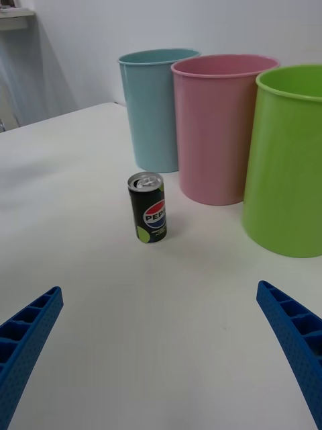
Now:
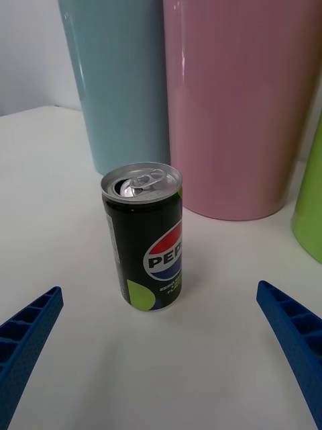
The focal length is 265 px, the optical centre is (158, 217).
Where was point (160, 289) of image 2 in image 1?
[152, 232]
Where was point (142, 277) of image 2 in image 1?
[143, 224]
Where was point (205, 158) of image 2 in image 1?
[192, 167]
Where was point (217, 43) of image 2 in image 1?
[195, 111]
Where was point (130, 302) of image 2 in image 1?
[138, 237]
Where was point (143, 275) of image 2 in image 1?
[143, 223]
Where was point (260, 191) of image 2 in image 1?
[224, 189]
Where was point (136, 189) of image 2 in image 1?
[142, 185]
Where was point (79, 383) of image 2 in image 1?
[111, 265]
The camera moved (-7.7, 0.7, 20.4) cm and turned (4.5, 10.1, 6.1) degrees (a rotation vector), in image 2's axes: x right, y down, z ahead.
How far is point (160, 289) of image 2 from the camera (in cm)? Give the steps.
Match in image 1: (152, 232)
Lens distortion: small
Corrected for the turn = (152, 232) rotated by (-4.5, -10.1, -6.1) degrees = (107, 257)
Disparity in x = 107 - 160 = -53 px
Pixels from centre = 107 - 158 = -51 px
Depth = (focal length * move right - pixels from centre * move ahead) / disparity = (265 * (-7.7) - (-51) * 20.4) / (-53) = (-2040.5 - (-1040.4)) / (-53) = -1000.1 / (-53) = 18.9 cm
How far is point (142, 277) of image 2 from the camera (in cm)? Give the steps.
Match in image 1: (143, 224)
Lens distortion: small
Corrected for the turn = (143, 224) rotated by (-4.5, -10.1, -6.1) degrees = (97, 250)
Disparity in x = 97 - 142 = -45 px
Pixels from centre = 97 - 158 = -61 px
Depth = (focal length * move right - pixels from centre * move ahead) / disparity = (265 * (-7.7) - (-61) * 20.4) / (-45) = (-2040.5 - (-1244.4)) / (-45) = -796.1 / (-45) = 17.7 cm
